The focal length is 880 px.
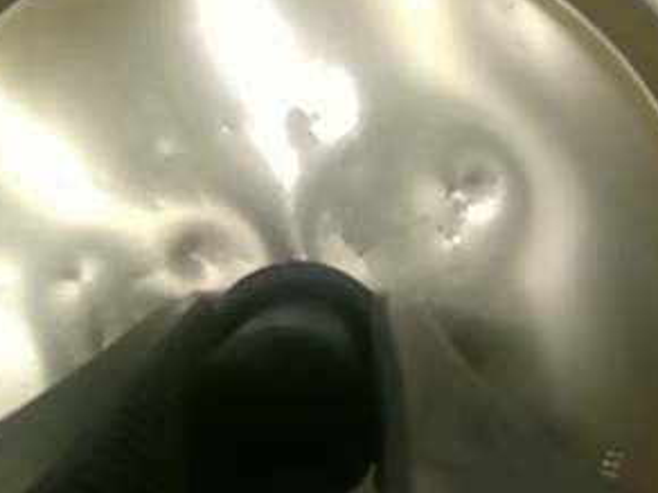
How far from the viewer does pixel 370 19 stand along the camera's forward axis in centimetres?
14.7

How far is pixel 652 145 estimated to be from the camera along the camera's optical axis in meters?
0.148

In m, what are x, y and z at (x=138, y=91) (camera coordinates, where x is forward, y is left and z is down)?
(0.148, 0.032, -0.026)

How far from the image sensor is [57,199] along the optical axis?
15.0cm

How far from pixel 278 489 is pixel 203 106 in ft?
0.209

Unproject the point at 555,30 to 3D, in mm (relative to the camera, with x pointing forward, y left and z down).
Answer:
(147, -39, -37)

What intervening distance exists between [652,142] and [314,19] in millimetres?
62

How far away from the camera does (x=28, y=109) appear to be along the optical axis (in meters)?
0.150

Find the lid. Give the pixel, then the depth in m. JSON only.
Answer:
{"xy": [336, 48], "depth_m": 0.147}

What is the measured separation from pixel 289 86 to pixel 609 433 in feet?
0.262

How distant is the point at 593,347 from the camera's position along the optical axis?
0.149 meters

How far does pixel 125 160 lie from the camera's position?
0.488 feet

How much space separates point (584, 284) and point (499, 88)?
0.120 ft

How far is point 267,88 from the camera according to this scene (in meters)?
0.147

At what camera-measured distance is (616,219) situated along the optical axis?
0.149 metres
